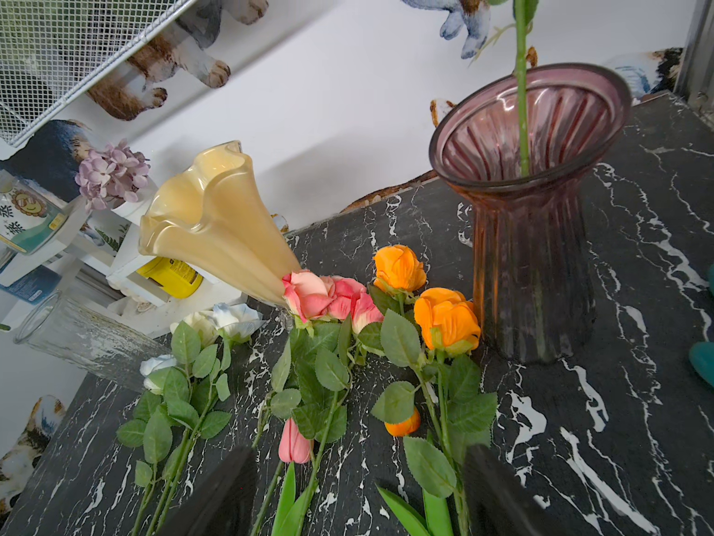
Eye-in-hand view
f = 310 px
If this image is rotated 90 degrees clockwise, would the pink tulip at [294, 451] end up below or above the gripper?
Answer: Above
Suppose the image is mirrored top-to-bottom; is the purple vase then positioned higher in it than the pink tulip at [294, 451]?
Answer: No
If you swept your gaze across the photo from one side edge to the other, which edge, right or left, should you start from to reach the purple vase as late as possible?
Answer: Left
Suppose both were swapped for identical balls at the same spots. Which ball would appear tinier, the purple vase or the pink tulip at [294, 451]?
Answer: The pink tulip
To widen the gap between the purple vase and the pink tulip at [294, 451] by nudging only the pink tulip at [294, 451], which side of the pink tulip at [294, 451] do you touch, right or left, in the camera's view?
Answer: Right
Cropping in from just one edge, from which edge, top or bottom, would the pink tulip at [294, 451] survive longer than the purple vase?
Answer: Top
